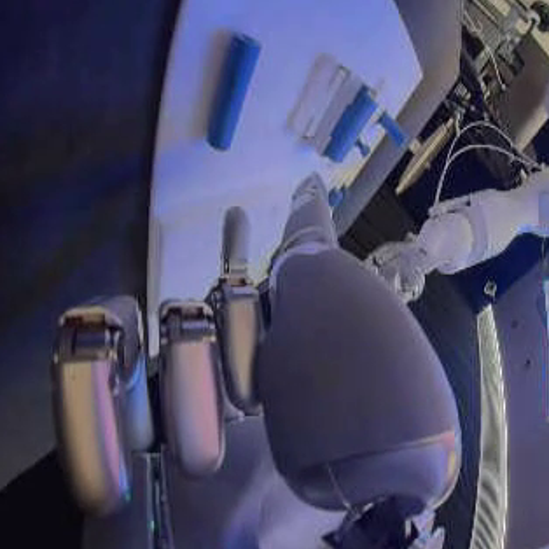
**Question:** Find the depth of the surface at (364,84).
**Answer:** About 16.2 centimetres

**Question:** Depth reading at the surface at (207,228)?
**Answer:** About 19.2 centimetres

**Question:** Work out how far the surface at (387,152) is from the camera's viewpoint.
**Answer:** About 45.7 centimetres

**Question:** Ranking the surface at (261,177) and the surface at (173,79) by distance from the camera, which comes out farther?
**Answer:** The surface at (261,177)

